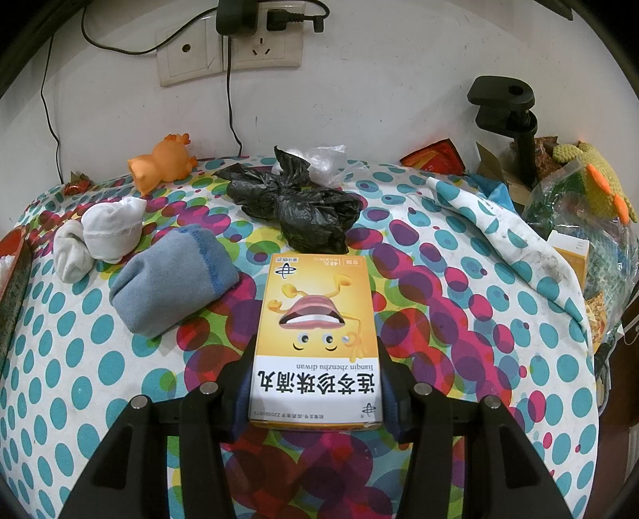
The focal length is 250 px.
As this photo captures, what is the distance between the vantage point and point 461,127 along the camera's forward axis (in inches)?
9.14

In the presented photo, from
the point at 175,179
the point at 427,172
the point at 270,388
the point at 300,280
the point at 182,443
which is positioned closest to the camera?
the point at 182,443

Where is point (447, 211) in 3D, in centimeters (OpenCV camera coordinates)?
(13.5, -6.5, 21.9)

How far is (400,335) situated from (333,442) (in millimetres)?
70

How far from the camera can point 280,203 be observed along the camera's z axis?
156 millimetres

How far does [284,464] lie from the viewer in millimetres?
87

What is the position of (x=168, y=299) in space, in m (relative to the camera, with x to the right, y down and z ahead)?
(-0.075, 0.012, 0.109)

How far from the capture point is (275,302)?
0.110 meters

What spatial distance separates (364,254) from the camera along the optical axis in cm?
17.3

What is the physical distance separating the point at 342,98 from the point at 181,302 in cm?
25.8

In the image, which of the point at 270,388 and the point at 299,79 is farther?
the point at 299,79

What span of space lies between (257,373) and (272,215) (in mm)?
120

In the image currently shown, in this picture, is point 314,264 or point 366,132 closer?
point 314,264

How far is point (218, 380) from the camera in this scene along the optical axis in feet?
0.264

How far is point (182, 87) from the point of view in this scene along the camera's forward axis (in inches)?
7.61

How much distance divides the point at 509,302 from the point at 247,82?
1.097 feet

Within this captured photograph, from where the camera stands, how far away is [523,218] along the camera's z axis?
0.222 m

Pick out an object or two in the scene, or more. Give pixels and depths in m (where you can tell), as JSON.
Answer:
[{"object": "black plastic bag", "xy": [296, 204], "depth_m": 0.154}, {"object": "blue sock roll", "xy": [172, 280], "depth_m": 0.110}, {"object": "dotted cloth", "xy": [80, 359]}, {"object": "black clamp stand", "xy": [507, 116]}, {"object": "orange rubber toy", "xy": [164, 162], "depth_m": 0.209}, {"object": "yellow medicine box", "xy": [316, 335], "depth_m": 0.100}]
